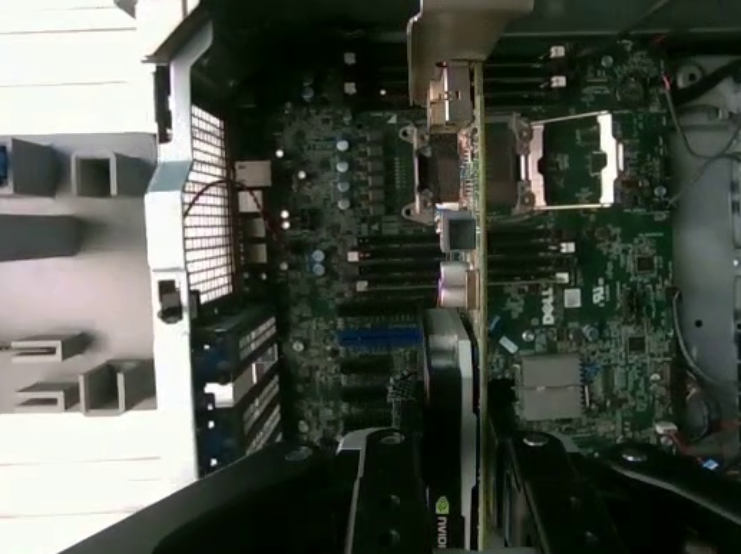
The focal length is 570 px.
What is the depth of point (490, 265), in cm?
40.2
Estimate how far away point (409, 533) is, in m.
0.075
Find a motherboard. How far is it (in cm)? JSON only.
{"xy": [568, 169], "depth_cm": 40.6}
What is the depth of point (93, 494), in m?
0.420
